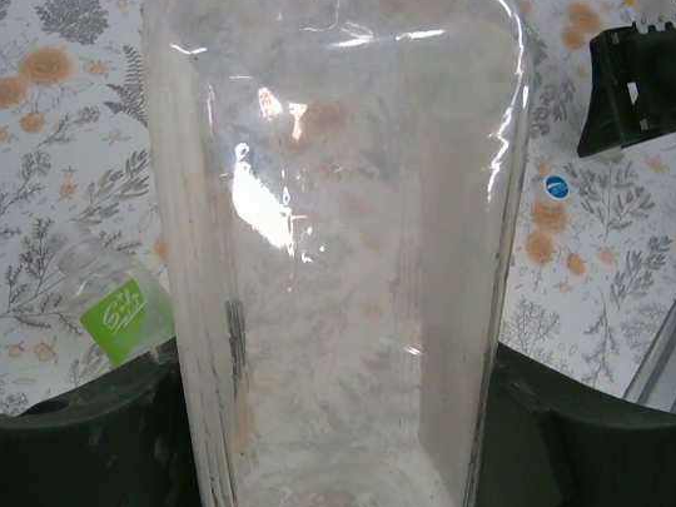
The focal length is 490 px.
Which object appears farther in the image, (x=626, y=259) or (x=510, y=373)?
(x=626, y=259)

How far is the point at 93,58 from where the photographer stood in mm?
440

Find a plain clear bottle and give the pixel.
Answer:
(339, 203)

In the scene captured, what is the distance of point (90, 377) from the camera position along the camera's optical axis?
35.3 centimetres

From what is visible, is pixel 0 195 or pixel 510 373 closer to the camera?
pixel 510 373

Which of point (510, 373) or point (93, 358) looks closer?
point (510, 373)

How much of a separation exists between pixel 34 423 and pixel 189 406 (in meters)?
0.044

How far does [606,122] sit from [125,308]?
1.467 ft

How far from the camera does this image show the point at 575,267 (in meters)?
0.467

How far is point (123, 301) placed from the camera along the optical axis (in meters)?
0.319

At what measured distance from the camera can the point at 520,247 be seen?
1.518 ft

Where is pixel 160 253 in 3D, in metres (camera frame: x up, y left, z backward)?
(0.000, 0.143, -0.394)

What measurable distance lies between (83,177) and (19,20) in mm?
171

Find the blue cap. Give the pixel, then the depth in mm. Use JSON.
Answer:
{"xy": [555, 185], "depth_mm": 476}

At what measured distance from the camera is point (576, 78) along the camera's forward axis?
55.2cm

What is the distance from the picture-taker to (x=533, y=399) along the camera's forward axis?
0.077m

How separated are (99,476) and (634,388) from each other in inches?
19.07

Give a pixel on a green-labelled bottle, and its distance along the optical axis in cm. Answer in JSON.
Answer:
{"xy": [114, 313], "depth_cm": 31.6}

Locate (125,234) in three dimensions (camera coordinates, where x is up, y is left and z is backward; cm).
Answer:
(1.5, 17.1, -39.3)

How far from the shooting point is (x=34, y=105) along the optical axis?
0.414 meters
